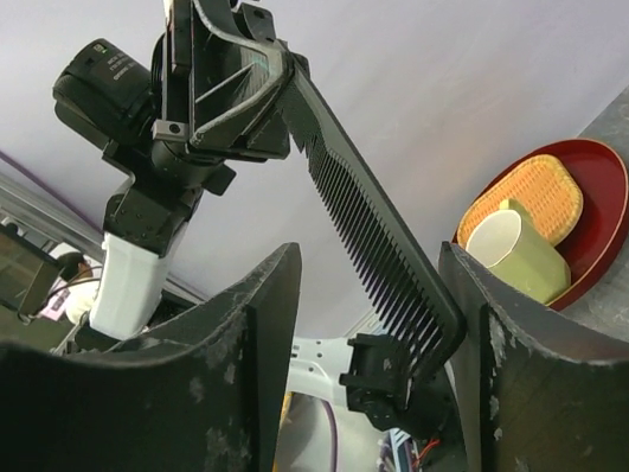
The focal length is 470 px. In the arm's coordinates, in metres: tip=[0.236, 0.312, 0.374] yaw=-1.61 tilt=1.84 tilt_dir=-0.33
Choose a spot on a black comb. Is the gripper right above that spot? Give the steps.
Black comb: at (419, 314)
Where the gripper would land: (371, 253)
Error right in the image ≈ 0.013 m
Error up in the image ≈ -0.035 m
Image right, in the arm's axes = (cos(yaw), sin(yaw)) = (cos(-1.61), sin(-1.61)) = (-0.039, -0.999)
Image up, in the arm's axes = (-sin(yaw), cos(yaw)) = (0.999, -0.039)
Move = error right × image right + error up × image up = 0.013 × (-0.039, -0.999) + (-0.035) × (0.999, -0.039) = (-0.035, -0.012) m
Goal = tip + move = (0.236, 0.312) + (-0.035, -0.012) = (0.201, 0.300) m
Distance to move = √((-0.035)² + (-0.012)²) = 0.037 m
Lined up (within 0.02 m)? 0.037 ≥ 0.02, so no
